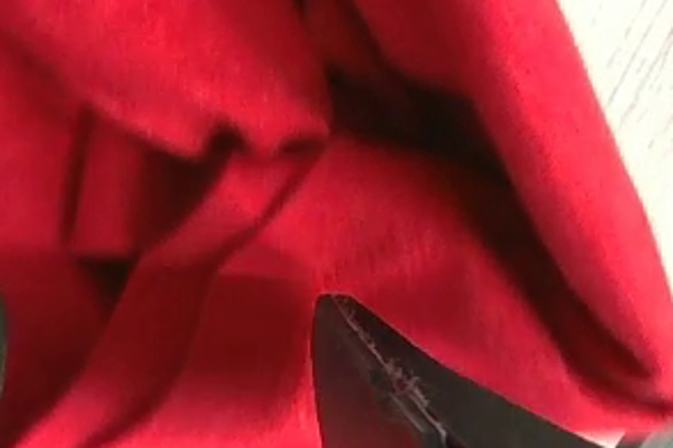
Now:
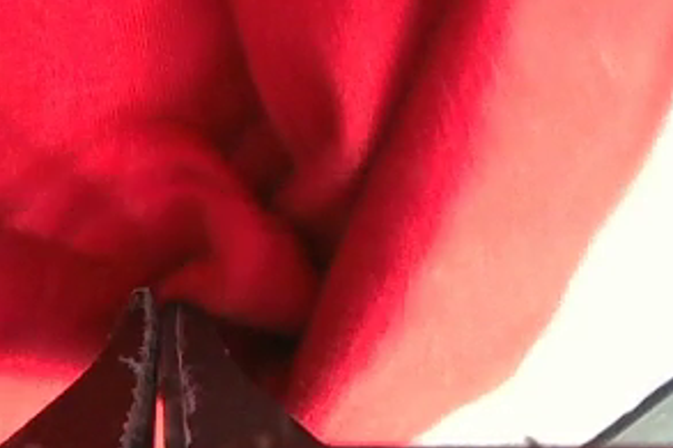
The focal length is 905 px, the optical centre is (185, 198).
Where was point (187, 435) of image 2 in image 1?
on the gripper
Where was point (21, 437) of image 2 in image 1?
on the gripper
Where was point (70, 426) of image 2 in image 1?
on the gripper
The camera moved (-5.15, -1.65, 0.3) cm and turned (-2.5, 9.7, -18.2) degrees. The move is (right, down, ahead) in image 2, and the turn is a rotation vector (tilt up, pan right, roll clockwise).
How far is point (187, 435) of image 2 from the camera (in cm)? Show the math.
Same point in image 1: it moves with the camera, so can't triangulate
Estimated depth ~ 8.7 cm
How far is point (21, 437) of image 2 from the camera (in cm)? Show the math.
Same point in image 1: it moves with the camera, so can't triangulate
Estimated depth ~ 8.6 cm
